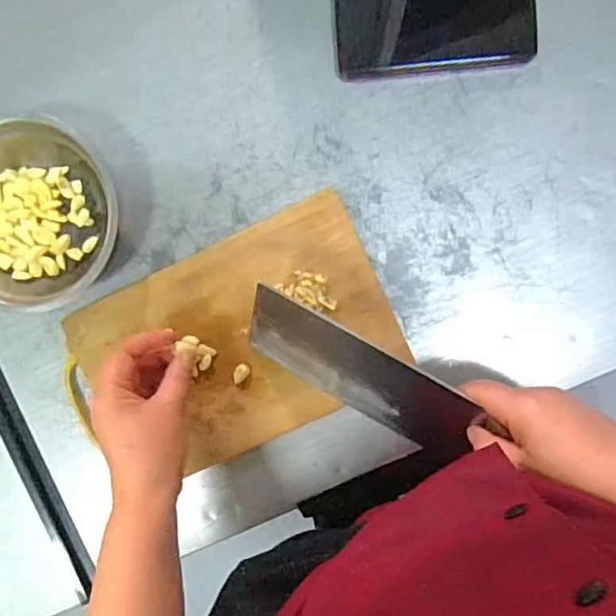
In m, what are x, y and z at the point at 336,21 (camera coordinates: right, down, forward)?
(0.025, -0.249, 0.540)

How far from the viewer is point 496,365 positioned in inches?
21.16

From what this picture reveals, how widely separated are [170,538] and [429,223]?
34.1 centimetres

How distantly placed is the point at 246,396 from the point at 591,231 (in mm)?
340

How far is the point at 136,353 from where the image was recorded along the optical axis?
46.0 cm

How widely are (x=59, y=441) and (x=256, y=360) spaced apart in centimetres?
20.8

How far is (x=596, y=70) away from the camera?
0.54 meters

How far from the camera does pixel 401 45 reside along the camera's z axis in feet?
1.76

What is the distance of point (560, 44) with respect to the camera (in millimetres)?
537

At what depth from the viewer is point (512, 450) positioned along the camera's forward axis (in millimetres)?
409

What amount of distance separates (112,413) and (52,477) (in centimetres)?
18.2

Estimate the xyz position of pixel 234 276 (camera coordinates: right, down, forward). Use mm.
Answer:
(-66, -28, 536)

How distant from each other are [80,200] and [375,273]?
0.914 feet

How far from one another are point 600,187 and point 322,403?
31.1 centimetres

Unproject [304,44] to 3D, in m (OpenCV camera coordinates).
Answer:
(-0.003, -0.236, 0.552)

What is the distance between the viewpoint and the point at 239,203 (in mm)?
548

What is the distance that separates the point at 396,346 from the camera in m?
0.53

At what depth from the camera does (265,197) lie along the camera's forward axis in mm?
546
